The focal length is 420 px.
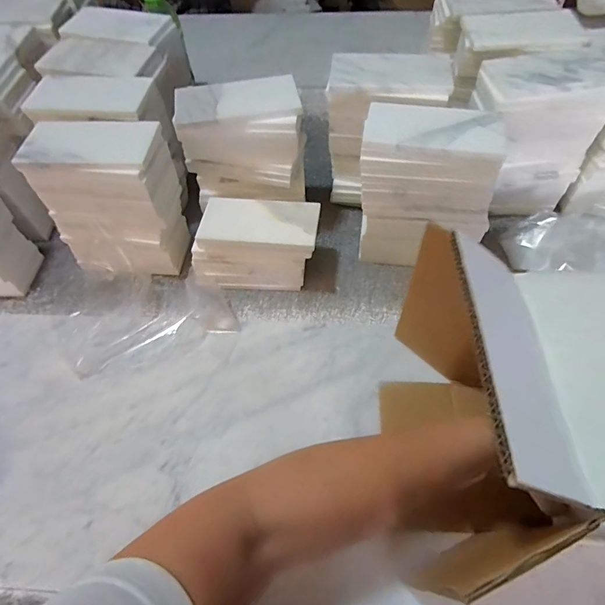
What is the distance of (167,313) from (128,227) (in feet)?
0.409

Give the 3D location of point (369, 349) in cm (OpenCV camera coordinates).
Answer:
(8.4, 6.0, 52.2)

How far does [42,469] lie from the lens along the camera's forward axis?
462 mm

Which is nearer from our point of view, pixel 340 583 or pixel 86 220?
pixel 340 583

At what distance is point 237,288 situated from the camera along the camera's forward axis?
1.926ft

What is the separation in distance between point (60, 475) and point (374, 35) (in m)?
1.091

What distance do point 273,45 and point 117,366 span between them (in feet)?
2.848

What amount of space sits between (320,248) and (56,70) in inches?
17.89

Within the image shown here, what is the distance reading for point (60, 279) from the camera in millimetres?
624

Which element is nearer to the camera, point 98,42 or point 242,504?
point 242,504

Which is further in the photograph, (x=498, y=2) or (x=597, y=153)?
(x=498, y=2)

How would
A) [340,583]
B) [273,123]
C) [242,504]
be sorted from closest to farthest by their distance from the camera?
[242,504] → [340,583] → [273,123]

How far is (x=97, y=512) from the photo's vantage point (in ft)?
1.421

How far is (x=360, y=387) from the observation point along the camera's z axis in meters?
0.496

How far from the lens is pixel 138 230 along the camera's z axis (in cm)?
53.2

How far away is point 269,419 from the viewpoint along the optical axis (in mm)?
482

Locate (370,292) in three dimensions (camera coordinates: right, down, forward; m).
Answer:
(0.096, -0.014, 0.586)

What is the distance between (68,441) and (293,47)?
985mm

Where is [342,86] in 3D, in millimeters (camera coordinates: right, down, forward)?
(50, -271, 522)

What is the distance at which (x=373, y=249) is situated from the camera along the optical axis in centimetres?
60.2

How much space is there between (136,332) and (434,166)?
42.2 cm

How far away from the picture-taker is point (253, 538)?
0.262 metres

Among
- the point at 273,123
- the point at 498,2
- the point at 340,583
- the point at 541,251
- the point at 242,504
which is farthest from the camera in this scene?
the point at 498,2
